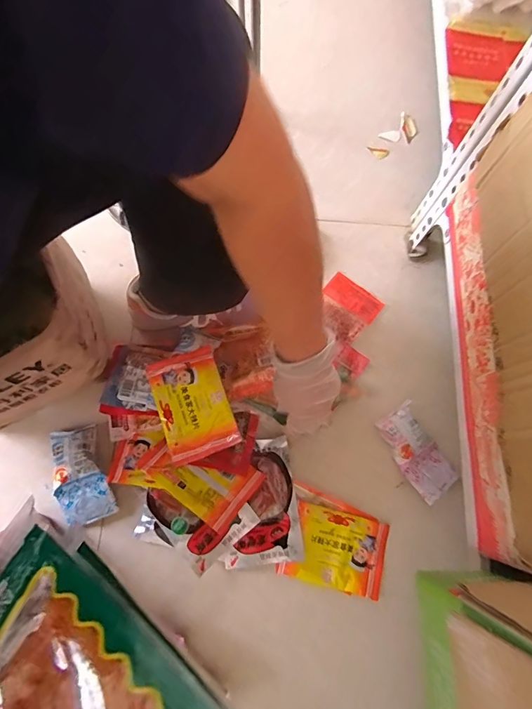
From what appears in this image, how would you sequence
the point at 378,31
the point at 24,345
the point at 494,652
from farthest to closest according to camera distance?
the point at 378,31 > the point at 24,345 > the point at 494,652

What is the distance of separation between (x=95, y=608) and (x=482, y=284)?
0.484 m

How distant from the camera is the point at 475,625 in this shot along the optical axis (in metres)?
0.311

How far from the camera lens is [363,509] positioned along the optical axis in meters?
0.617

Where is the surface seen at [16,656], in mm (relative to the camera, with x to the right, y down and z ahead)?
(-101, 122, 165)

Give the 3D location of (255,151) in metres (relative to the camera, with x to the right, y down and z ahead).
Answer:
(-0.006, -0.119, 0.239)

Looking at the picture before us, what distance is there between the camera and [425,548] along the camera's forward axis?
0.605m

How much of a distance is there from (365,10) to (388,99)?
24.6 centimetres

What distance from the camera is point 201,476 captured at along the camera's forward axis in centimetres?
58.3

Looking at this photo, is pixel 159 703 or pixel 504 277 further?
pixel 504 277

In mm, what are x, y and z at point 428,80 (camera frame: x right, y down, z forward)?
(327, -551, 818)

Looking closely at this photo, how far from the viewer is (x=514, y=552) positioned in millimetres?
394

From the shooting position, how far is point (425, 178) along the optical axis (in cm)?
76.6

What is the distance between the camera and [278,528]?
0.595 m

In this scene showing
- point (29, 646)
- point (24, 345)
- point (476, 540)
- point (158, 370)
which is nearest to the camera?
point (29, 646)

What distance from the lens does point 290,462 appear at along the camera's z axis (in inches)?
24.51

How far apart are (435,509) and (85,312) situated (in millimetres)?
576

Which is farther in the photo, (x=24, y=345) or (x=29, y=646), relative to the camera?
(x=24, y=345)

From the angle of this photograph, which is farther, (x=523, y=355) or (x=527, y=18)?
(x=527, y=18)

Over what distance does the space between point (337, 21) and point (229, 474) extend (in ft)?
3.285

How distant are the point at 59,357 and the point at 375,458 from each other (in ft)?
1.528

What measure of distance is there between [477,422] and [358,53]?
849 millimetres

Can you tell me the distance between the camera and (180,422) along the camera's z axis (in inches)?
23.70
